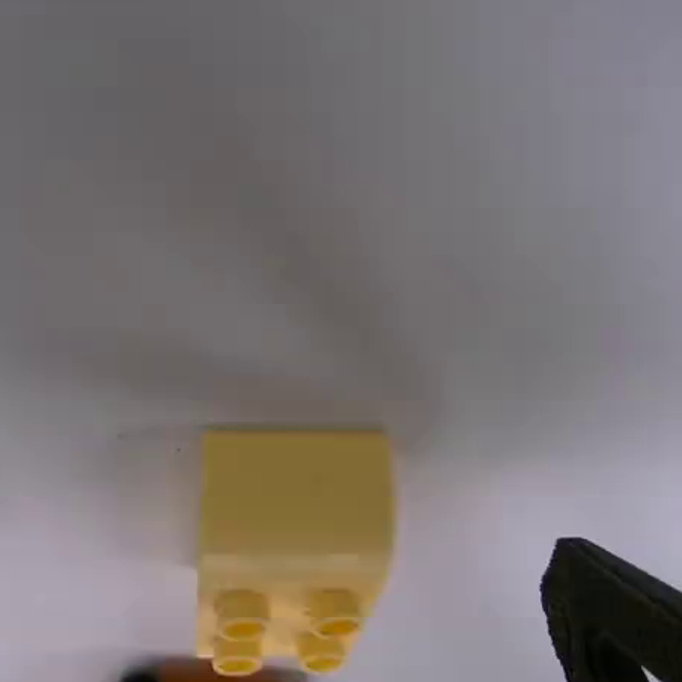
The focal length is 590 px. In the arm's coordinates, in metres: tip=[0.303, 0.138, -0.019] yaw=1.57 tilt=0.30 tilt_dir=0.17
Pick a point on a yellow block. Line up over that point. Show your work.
Yellow block: pixel (297, 502)
Spot straight below the gripper: (267, 570)
Gap right in the picture ≈ 0.006 m
Gap up in the picture ≈ 0.006 m
Picture right, in the arm's axes = (cos(yaw), sin(yaw)) = (cos(1.57), sin(1.57)) = (0.001, 1.000)
Picture up, in the arm's axes = (-sin(yaw), cos(yaw)) = (-1.000, 0.001)
Move = gap right × picture right + gap up × picture up = 0.006 × (0.001, 1.000) + 0.006 × (-1.000, 0.001) = (-0.006, 0.006) m
New position = tip + move = (0.303, 0.138) + (-0.006, 0.006) = (0.297, 0.144) m
Distance to move = √((-0.006)² + 0.006²) = 0.008 m
Already lined up (within 0.02 m)? 0.008 < 0.02, so yes
